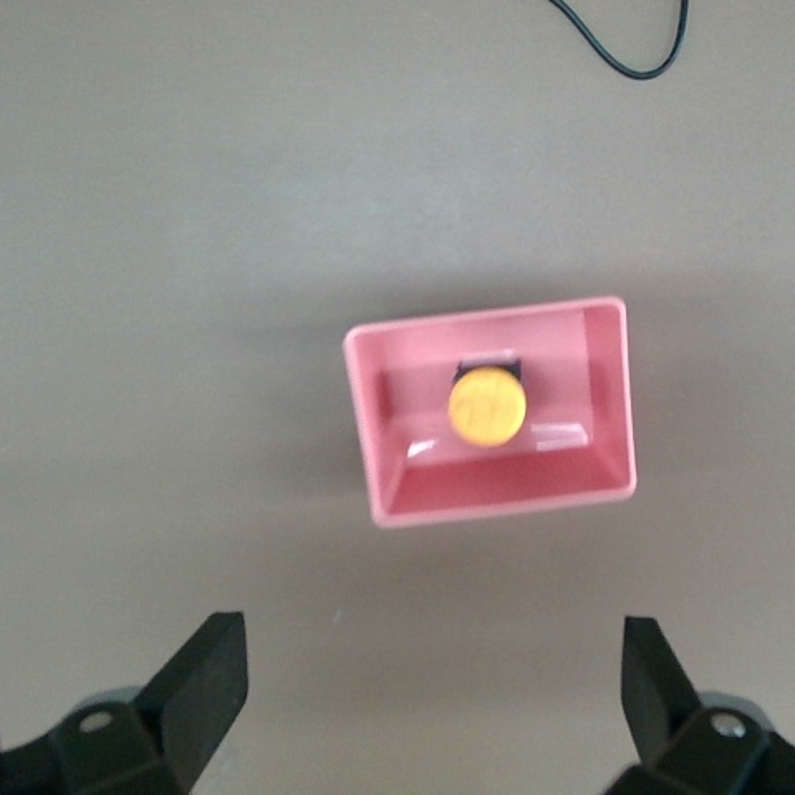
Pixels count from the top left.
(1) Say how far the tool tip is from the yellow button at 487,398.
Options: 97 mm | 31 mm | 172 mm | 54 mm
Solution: 172 mm
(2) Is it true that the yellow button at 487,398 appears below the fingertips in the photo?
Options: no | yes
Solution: no
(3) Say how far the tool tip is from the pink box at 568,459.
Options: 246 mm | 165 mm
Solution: 246 mm
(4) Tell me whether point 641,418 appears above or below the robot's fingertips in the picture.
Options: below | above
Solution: above
